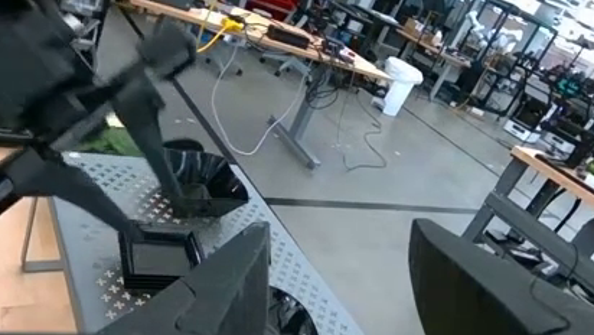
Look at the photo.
Q: The flat square at x=160, y=254 — depth? No need to be exact. Reply in plain English.
A: 0.4 meters.
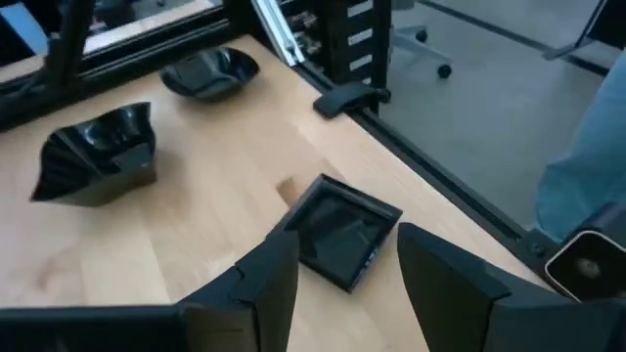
Q: The flat square plate at x=340, y=232 — depth? No need to be exact. Reply in plain English.
A: 0.2 meters.
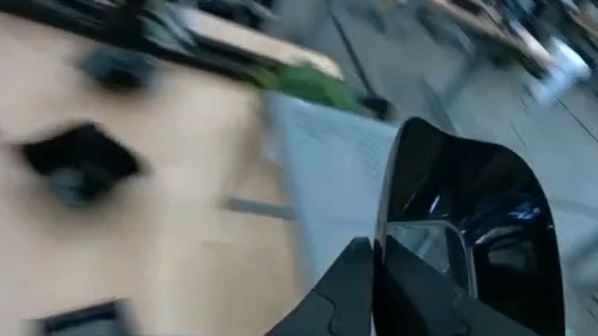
Q: The point at x=431, y=97 — depth? No need to be exact. Reply in plain English.
A: 3.3 meters.
